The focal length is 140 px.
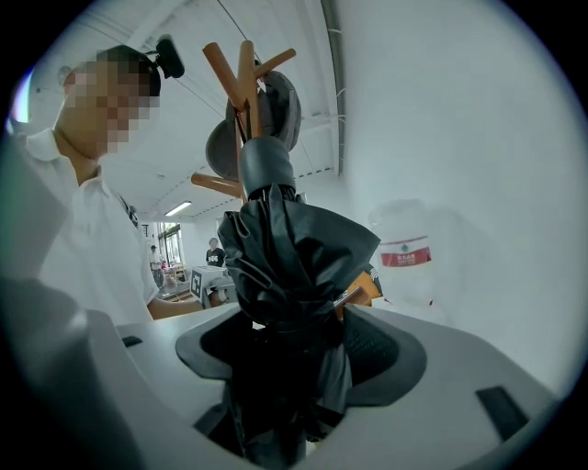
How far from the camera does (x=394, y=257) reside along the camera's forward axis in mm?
475

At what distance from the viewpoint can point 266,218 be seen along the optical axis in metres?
0.093

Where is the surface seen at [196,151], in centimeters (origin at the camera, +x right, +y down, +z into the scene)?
(-160.5, -135.5, 175.7)

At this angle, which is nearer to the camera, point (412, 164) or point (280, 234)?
point (280, 234)

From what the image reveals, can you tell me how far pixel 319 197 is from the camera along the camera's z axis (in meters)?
3.607

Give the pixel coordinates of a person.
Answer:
(213, 252)

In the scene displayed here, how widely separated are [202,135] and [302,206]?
7.841 ft

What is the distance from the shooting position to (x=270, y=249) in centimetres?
8.9

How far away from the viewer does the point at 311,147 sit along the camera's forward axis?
241.1 centimetres

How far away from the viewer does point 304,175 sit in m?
3.676

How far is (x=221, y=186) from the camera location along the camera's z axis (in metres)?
0.143

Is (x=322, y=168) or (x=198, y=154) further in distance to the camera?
(x=322, y=168)

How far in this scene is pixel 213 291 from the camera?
0.795ft

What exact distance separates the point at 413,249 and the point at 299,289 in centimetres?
55.8

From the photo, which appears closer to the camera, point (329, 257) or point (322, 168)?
point (329, 257)

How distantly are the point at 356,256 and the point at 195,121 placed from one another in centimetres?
226.3

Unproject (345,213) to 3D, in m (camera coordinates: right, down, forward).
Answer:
(1.282, -0.546, 3.402)

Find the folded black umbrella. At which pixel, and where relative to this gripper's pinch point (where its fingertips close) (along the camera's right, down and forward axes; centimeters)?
(294,257), offset (0.6, -3.9, -2.2)

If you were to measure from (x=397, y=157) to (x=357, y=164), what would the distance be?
42.83 inches
